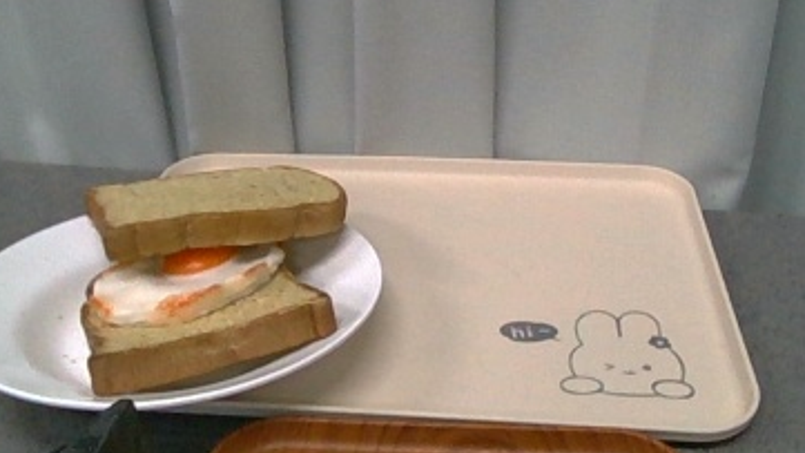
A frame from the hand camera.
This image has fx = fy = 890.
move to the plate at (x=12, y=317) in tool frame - Left 230 millimetres; down 216 millimetres; forward 313 millimetres
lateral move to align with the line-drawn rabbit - Right 102 millimetres
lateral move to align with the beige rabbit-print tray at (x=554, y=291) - Right 72 millimetres
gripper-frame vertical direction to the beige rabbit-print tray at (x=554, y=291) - Down
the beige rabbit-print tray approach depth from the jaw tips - 367 millimetres
